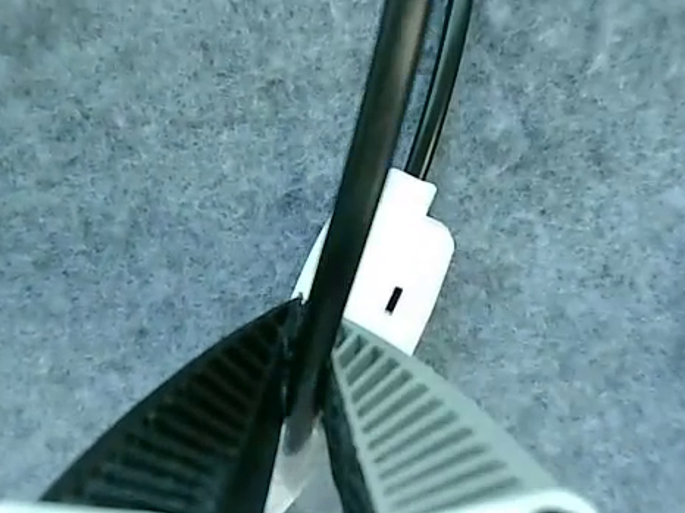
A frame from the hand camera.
* **the spot at pixel (205,197) / the white socket block at (404,260) distance:** 5.3 cm
* **range to the spot at pixel (185,8):** 15.2 cm
* **depth reading for the spot at pixel (305,368):** 12.1 cm
